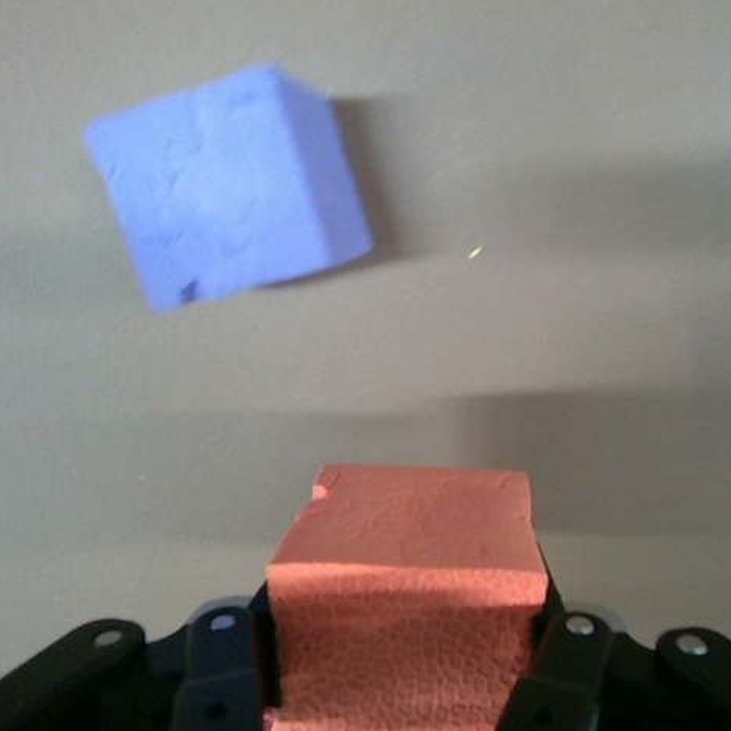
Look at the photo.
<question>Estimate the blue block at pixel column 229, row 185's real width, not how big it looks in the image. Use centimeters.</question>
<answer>About 8.1 centimeters, judging by the image.</answer>
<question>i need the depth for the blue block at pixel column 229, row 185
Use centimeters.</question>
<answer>Around 17.9 centimeters.</answer>
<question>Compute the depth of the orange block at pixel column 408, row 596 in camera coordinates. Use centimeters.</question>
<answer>Its depth is about 12.6 centimeters.</answer>
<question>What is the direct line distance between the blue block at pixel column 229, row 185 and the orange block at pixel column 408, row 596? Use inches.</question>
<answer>Around 5.1 inches, point to point.</answer>
